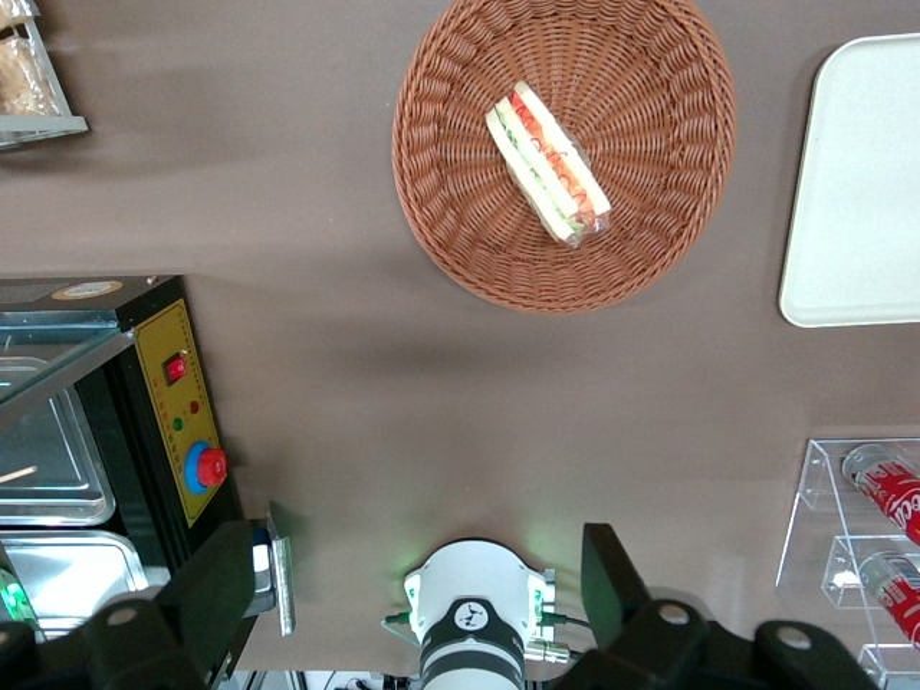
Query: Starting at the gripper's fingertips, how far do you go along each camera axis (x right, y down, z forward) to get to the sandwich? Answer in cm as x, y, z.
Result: (7.9, -20.7, 28.7)
